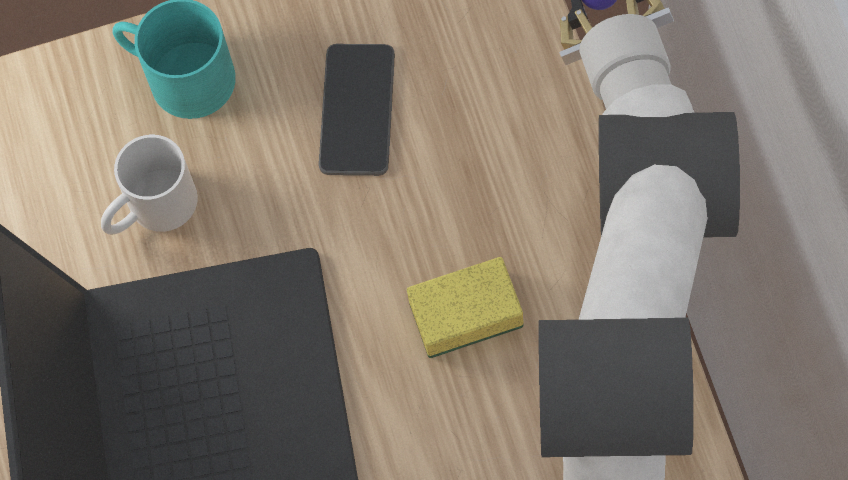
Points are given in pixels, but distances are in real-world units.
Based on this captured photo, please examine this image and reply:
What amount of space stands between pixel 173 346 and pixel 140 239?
12.6 cm

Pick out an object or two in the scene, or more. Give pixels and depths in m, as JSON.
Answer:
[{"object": "sponge", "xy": [465, 307], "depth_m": 2.214}, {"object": "phone", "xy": [357, 109], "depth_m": 2.336}]

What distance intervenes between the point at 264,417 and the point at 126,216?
0.254 metres

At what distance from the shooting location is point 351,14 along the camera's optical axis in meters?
2.388

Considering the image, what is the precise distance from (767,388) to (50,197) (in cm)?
92.0

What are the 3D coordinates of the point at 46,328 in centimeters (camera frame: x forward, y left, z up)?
(214.2, 35.2, -8.3)

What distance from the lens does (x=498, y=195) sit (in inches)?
90.52

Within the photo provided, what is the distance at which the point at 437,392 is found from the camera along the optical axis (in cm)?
222.4

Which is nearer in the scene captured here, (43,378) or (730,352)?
(43,378)

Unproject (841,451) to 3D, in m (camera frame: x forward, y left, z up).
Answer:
(2.436, -0.443, -0.224)

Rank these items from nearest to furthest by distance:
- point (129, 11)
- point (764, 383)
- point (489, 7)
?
1. point (489, 7)
2. point (764, 383)
3. point (129, 11)

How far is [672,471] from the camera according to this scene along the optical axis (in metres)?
2.179

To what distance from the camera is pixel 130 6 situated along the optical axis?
11.204ft

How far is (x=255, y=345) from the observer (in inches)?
88.25

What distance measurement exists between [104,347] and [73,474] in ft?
0.592

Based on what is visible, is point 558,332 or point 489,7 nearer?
point 558,332

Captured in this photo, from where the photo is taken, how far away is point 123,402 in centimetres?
222.8

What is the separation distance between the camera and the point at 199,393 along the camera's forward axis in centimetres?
222.6
